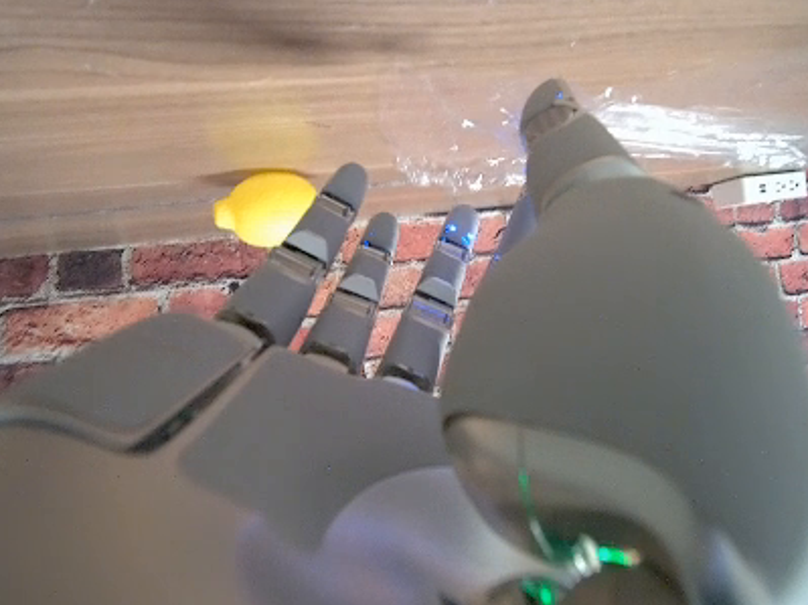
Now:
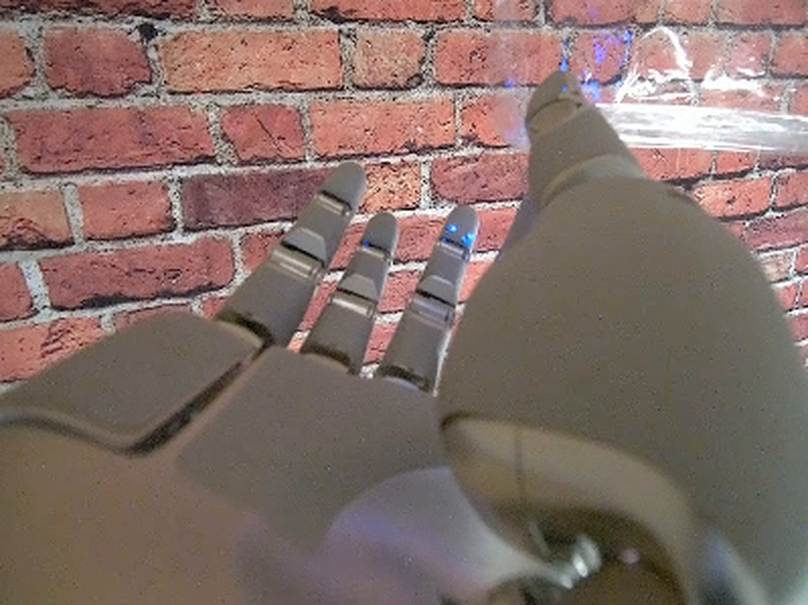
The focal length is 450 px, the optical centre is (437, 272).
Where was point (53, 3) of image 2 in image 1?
[179, 276]
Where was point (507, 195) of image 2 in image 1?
hidden
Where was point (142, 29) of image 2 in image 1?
[231, 286]
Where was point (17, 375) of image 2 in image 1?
hidden
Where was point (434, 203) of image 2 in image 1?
hidden
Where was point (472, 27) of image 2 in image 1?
hidden
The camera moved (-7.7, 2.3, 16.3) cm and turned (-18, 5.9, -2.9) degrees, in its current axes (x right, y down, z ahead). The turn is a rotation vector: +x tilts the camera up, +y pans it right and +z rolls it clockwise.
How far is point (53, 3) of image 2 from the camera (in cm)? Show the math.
Same point in image 1: (179, 276)
Lens distortion: small, but non-square pixels can throw off triangulation
Depth by eye ≈ 43.2 cm
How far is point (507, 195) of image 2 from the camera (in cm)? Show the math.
Same point in image 1: hidden, so can't triangulate
Depth by eye ≈ 63.3 cm
